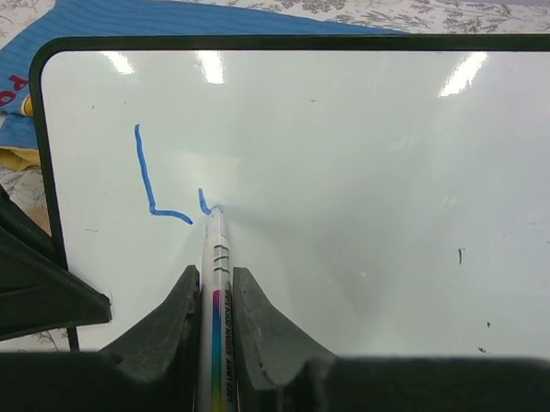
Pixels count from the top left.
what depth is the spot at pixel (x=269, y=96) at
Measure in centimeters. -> 17.8 cm
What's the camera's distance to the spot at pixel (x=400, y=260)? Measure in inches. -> 7.6 in
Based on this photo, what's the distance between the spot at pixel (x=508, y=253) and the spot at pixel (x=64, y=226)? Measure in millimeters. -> 198 mm
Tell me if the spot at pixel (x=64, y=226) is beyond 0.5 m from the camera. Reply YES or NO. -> NO
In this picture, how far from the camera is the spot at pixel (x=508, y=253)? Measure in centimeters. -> 18.8 cm
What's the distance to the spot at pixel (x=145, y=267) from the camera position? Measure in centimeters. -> 21.4 cm
